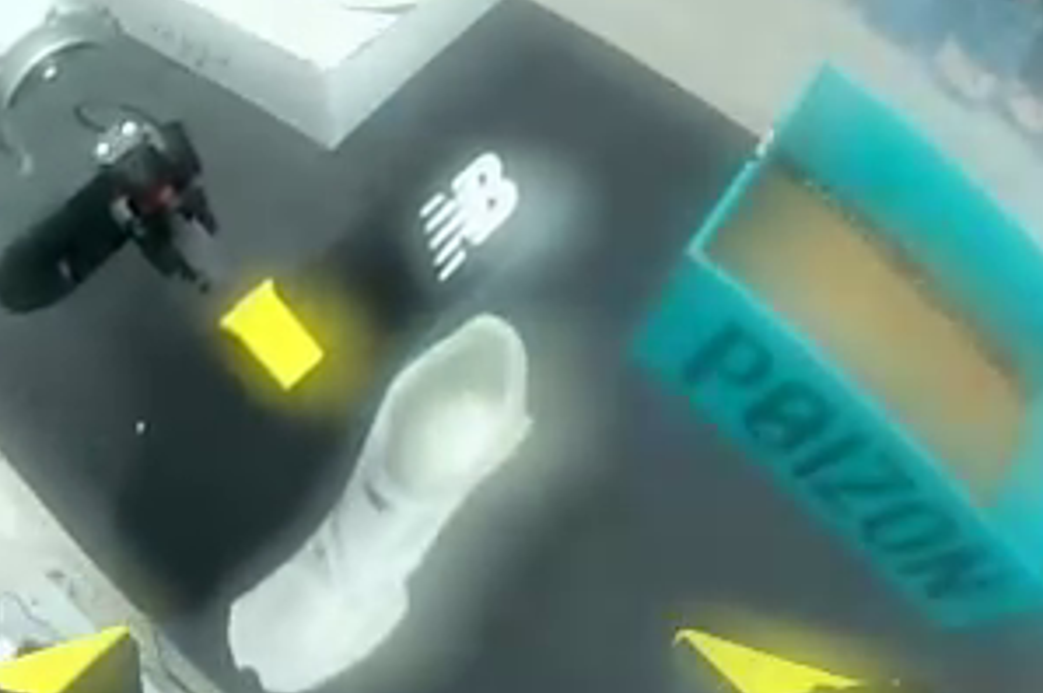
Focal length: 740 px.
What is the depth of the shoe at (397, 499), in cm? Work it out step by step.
Physical size: about 28.1 cm
Endpoints: (263, 688), (516, 335)
Apparent size = sqrt((516 - 263)^2 + (688 - 335)^2) = 434 px
Depth = focal length * physical size / apparent size = 740 * 28.1 / 434 = 47.9 cm
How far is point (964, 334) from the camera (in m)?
0.603
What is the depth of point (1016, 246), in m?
0.494
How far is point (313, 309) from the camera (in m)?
0.300
